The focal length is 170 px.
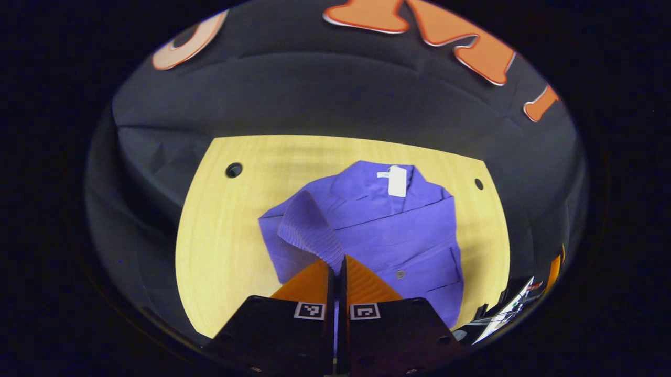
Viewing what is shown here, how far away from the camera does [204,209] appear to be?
377 mm

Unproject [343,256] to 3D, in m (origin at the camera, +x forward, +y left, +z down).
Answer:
(0.140, -0.007, 0.065)

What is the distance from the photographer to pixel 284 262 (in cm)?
31.5

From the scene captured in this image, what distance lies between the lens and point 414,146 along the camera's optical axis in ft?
1.79

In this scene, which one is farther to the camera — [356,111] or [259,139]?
[259,139]

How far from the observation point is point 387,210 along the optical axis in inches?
16.69

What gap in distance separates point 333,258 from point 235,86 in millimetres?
418

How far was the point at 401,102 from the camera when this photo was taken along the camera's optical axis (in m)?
0.33

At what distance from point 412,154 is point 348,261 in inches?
20.58

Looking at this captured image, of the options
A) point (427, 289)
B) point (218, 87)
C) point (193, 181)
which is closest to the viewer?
point (218, 87)

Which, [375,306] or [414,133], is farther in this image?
[414,133]

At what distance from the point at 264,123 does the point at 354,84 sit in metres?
0.28

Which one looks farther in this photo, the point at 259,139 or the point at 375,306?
the point at 259,139

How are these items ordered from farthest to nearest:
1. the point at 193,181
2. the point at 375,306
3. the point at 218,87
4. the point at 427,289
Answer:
the point at 193,181
the point at 427,289
the point at 218,87
the point at 375,306

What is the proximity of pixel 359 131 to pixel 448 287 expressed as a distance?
586mm

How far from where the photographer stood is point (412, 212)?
1.384 ft

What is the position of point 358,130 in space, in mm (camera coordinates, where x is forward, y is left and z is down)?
(461, -71, -211)

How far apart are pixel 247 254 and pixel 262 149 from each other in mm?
362

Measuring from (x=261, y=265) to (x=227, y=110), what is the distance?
0.45m

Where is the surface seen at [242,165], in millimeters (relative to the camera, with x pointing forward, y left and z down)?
(458, 286, -96)

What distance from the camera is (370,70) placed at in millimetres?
239

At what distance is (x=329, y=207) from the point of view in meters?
0.42

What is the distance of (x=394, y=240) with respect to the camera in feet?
1.25
